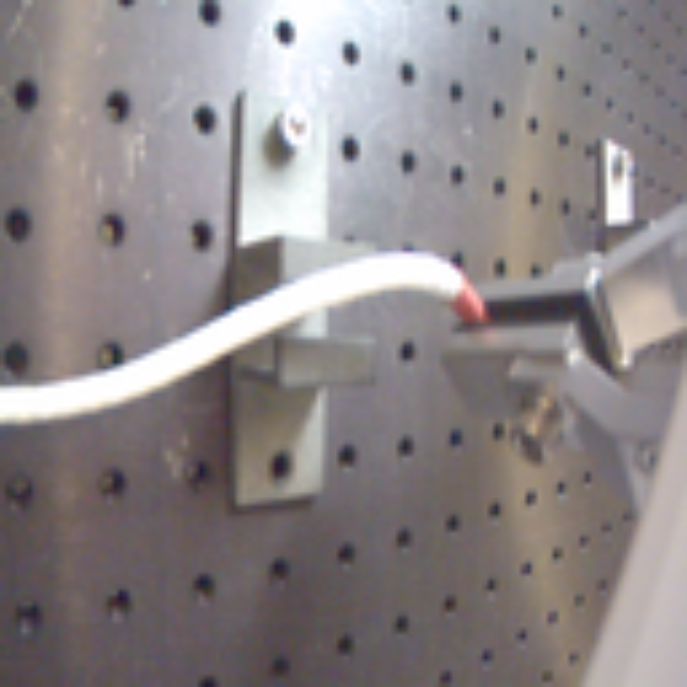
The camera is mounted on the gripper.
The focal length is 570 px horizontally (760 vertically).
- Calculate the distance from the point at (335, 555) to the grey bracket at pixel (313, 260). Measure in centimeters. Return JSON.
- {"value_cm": 7.8}
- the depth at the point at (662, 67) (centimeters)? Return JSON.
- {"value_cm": 31.8}
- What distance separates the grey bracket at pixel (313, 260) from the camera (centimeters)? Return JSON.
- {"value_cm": 13.6}
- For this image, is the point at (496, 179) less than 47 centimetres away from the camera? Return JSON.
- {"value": true}
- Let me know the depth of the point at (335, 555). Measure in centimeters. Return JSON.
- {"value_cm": 17.7}
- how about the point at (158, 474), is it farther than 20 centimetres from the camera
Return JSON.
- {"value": false}
